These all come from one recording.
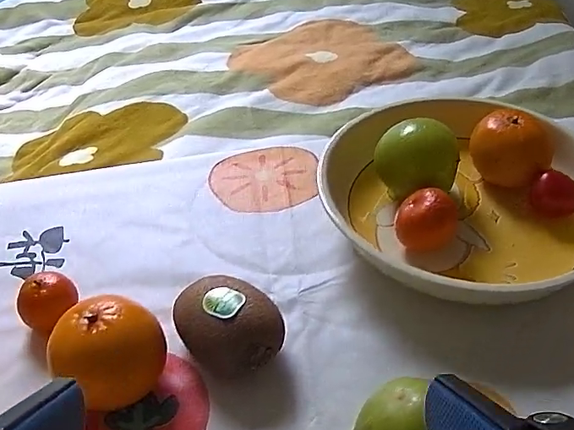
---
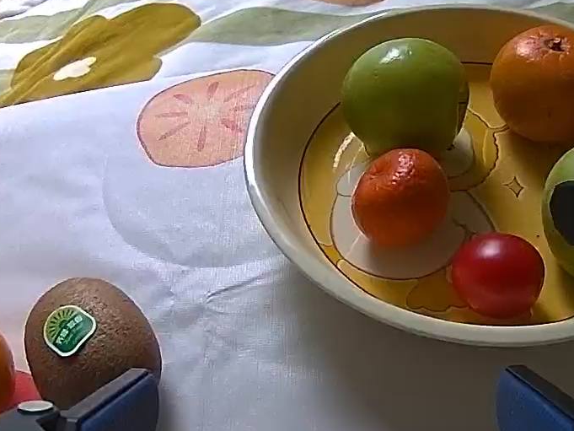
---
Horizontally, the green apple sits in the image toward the right.
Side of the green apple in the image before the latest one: right.
